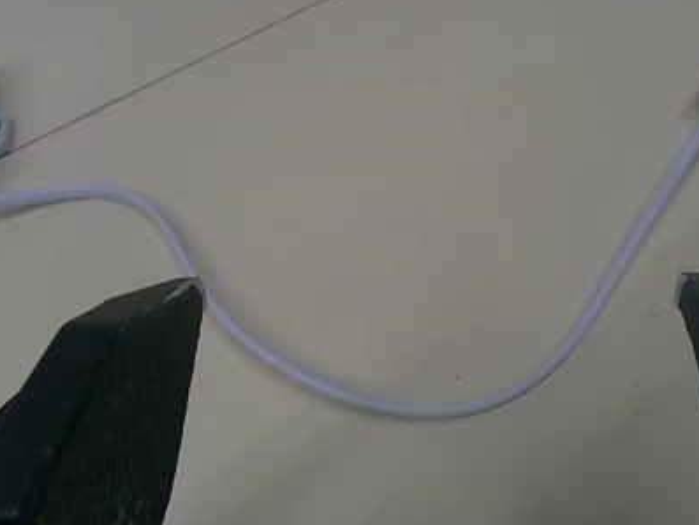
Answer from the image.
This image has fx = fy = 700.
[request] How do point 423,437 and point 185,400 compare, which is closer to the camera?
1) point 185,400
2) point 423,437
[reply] 1
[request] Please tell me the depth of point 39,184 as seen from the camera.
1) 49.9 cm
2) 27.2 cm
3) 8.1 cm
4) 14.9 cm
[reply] 2
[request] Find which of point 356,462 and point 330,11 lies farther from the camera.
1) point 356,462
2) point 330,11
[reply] 2
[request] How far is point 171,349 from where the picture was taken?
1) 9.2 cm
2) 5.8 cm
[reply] 1
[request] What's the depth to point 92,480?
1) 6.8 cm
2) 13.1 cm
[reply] 1
